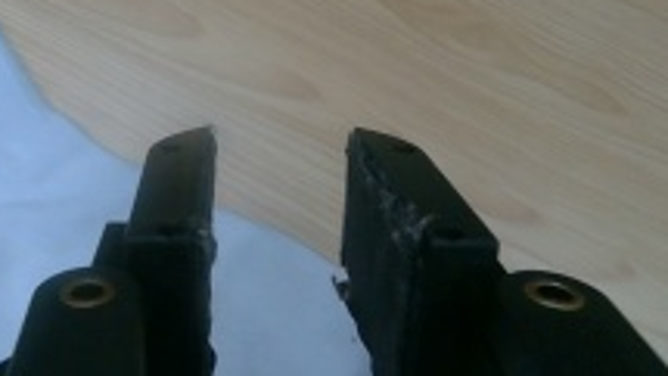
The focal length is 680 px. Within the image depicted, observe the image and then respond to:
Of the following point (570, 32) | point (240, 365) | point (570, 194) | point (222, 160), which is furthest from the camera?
point (570, 32)

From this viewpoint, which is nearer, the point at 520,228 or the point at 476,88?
the point at 520,228

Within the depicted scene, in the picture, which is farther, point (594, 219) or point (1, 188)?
point (594, 219)

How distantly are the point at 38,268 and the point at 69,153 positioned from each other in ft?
0.133

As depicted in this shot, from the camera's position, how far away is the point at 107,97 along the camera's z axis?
22.7 cm

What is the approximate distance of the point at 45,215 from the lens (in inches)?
8.10

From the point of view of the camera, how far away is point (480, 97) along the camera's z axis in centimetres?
25.8

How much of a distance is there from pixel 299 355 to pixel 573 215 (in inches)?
4.17

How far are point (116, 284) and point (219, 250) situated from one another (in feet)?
0.474

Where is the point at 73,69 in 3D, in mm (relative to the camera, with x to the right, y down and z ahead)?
(-93, -42, 229)

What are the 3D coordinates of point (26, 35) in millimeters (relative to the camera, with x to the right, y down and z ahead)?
(-112, -56, 231)

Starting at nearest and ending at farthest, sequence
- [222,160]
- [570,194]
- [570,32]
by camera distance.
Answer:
[222,160]
[570,194]
[570,32]

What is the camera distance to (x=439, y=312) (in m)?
0.078

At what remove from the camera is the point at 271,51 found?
24.8cm

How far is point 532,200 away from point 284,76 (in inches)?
3.75

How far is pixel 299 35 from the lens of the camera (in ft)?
0.832

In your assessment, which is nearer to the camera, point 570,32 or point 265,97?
point 265,97

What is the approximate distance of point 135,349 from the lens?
61mm

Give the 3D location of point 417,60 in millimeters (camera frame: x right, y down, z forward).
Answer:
(30, -48, 259)

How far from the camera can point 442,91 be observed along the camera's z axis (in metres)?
0.255

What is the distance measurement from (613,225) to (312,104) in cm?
10.9

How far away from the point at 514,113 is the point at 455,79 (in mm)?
24

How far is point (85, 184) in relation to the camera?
21.3 centimetres
